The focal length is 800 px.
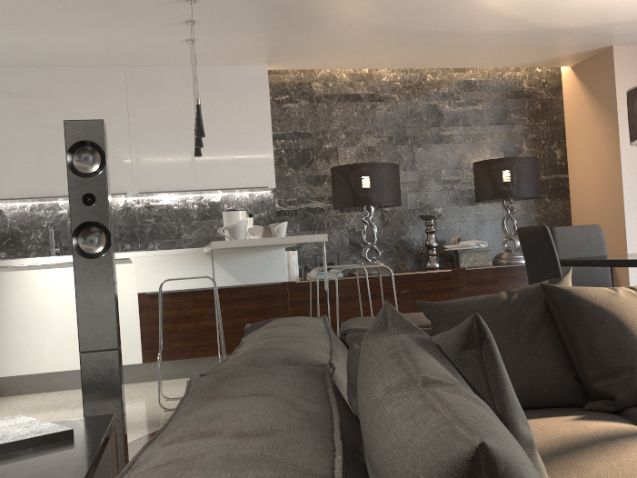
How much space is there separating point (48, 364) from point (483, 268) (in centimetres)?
350

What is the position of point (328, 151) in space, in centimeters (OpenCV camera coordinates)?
(10, -79, 721)

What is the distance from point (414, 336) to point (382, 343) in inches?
2.2

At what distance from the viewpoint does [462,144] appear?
7417 mm

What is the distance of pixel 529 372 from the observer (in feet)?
7.03

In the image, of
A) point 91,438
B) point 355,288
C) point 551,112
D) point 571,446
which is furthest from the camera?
point 551,112

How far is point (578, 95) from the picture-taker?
23.9ft

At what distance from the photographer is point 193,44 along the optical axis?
238 inches

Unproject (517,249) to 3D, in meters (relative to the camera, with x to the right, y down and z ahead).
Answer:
(1.80, 0.09, 7.10)

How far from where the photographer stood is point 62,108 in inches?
257

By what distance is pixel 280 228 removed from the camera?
197 inches

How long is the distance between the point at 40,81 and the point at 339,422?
602cm

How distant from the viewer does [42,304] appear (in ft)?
20.1

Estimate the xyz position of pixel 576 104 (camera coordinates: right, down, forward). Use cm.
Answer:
(243, -126, 734)

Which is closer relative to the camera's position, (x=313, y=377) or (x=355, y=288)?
(x=313, y=377)

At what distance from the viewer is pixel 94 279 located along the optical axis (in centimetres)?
206

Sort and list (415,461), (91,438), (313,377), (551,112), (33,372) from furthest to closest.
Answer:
(551,112), (33,372), (91,438), (313,377), (415,461)

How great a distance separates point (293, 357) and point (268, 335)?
1.53 feet

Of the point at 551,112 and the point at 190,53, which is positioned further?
the point at 551,112

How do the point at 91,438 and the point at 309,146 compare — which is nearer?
the point at 91,438

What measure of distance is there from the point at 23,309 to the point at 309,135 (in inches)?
109

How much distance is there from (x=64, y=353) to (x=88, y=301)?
14.2 feet

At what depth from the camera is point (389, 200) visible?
21.9ft
